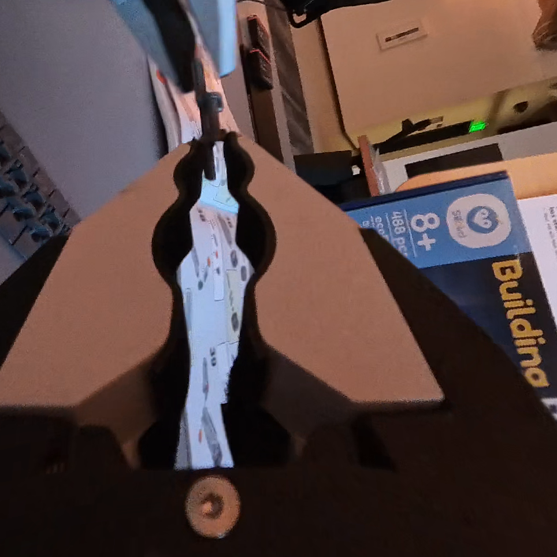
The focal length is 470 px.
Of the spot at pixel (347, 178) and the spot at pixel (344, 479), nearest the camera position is the spot at pixel (344, 479).
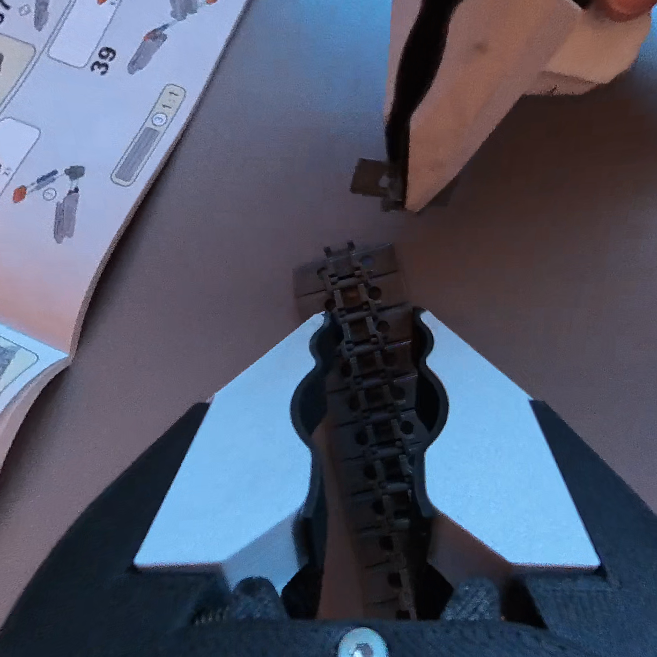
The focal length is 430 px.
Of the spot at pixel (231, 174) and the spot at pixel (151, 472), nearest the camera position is the spot at pixel (151, 472).
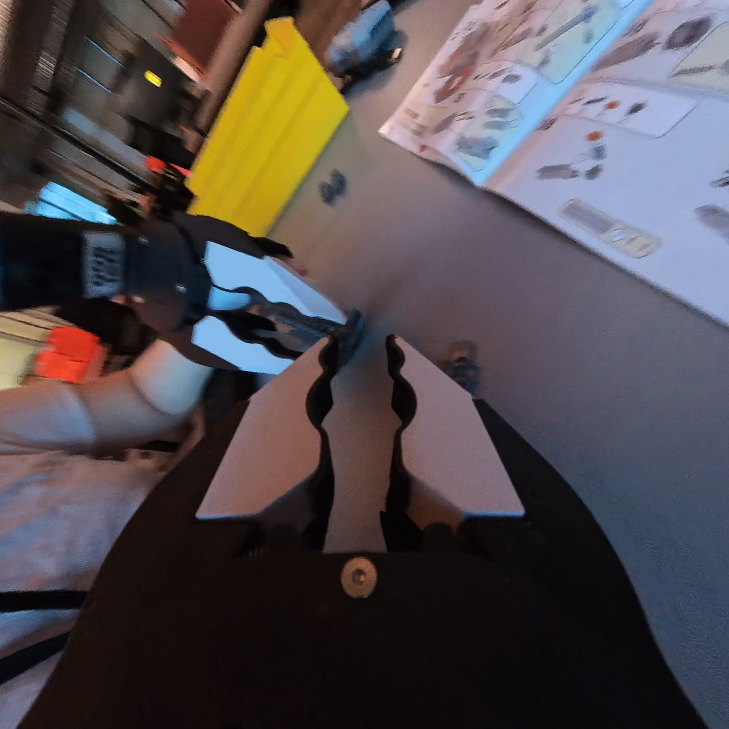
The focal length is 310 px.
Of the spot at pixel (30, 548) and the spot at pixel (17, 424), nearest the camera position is the spot at pixel (30, 548).
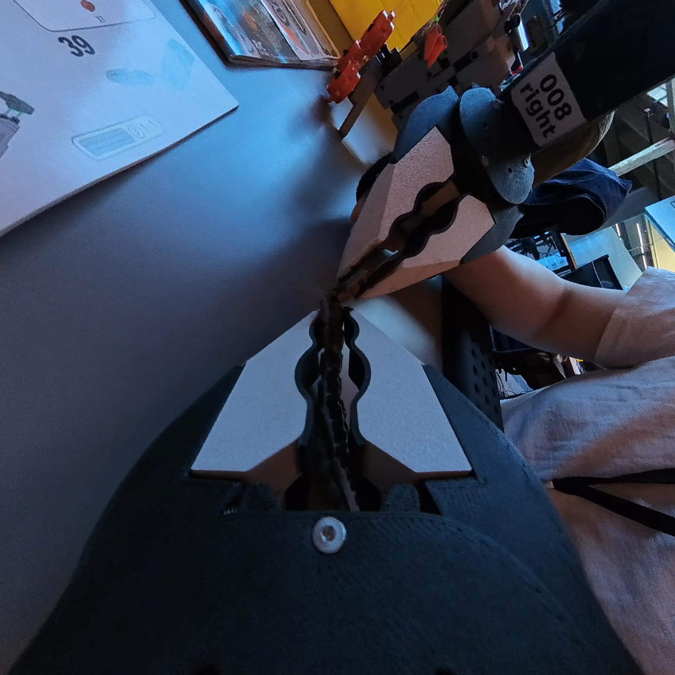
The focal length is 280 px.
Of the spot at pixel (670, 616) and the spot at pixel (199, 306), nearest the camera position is the spot at pixel (199, 306).
